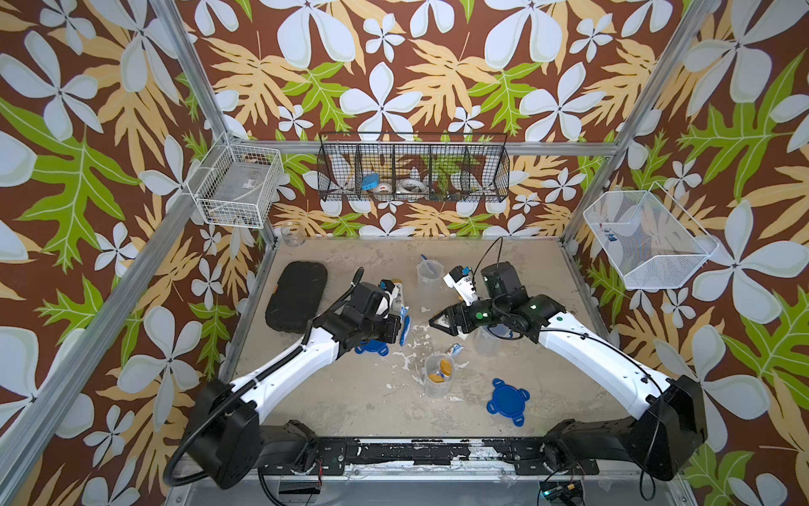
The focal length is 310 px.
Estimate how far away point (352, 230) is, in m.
1.254
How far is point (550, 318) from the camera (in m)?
0.547
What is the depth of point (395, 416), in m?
0.827
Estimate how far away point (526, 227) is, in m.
1.238
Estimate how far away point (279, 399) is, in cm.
47.8
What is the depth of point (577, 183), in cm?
108.0
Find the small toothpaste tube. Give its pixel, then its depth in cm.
(456, 348), 93.1 cm
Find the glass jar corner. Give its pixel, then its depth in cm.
(294, 233), 124.0 cm
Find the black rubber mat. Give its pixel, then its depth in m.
(294, 302), 0.964 m
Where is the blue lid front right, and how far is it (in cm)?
(509, 401), 84.0 cm
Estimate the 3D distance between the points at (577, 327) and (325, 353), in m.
0.436
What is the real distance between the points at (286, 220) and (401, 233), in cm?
45.4
